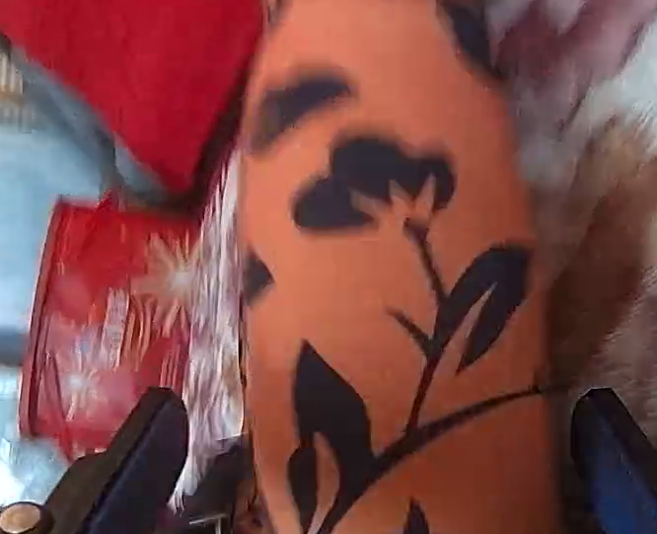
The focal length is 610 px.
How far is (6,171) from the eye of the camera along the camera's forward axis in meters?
1.389

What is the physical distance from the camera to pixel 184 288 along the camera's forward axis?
29.12 inches

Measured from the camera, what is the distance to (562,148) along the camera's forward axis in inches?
6.06

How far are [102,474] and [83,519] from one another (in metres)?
0.011

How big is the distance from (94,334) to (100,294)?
5.0 cm

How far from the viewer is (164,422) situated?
10.4cm

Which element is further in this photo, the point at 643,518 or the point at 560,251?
the point at 560,251

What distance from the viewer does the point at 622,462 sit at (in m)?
0.085

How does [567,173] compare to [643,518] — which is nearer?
[643,518]

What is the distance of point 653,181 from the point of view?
0.408ft

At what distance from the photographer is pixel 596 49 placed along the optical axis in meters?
0.146

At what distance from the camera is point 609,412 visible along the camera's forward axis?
3.78 inches

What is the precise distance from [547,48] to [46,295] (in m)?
0.702

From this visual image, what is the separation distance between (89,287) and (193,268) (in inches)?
5.42

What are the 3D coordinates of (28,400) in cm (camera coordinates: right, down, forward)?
(-38.7, 17.6, 70.2)

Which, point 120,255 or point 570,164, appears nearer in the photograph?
point 570,164

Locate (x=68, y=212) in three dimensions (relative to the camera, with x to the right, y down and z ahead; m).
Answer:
(-0.348, -0.067, 0.758)
